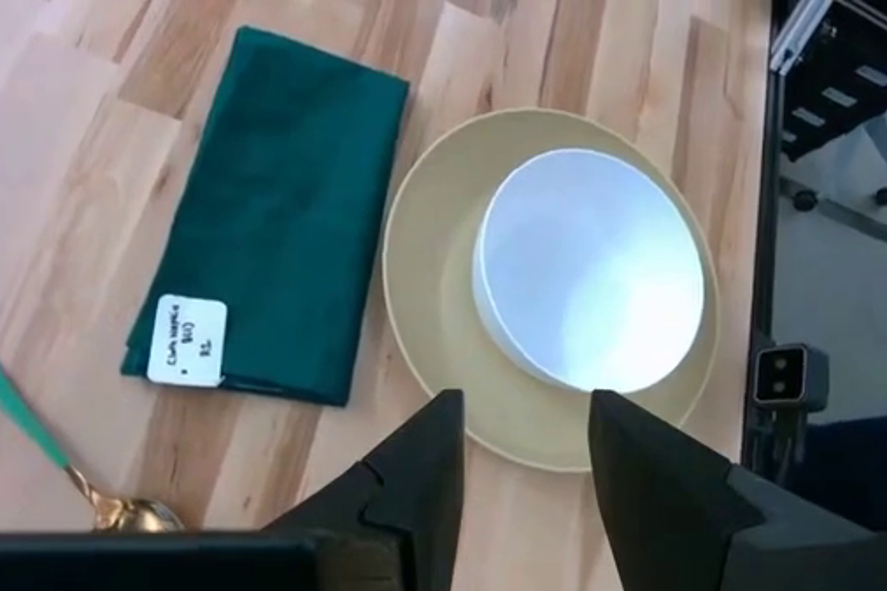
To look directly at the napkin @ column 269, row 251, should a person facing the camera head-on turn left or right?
Right.
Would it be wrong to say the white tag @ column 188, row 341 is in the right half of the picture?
Yes.
